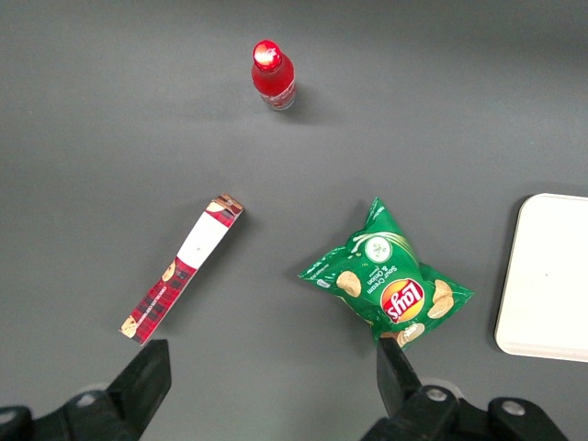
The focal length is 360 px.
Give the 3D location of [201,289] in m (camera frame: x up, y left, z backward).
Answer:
(-0.111, 0.163, -0.610)

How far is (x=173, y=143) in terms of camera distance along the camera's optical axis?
1.875ft

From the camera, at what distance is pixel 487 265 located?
605mm

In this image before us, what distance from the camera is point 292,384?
640mm

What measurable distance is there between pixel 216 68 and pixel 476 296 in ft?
1.88

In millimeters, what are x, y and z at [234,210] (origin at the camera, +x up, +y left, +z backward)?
(22, 93, -537)

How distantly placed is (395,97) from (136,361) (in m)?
0.54

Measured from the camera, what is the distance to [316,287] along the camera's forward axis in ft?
2.00

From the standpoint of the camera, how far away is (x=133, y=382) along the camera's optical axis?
11.7 cm

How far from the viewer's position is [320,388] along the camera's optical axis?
0.64 meters

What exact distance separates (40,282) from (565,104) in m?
0.91

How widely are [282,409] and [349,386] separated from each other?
13.0 centimetres

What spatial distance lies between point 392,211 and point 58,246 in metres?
0.56

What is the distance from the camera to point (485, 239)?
0.60m

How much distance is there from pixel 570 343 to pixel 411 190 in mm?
387

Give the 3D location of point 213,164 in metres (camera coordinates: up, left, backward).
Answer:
(0.098, 0.135, -0.578)

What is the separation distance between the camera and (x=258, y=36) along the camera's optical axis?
21.48 inches

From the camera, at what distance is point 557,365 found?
62.8 cm
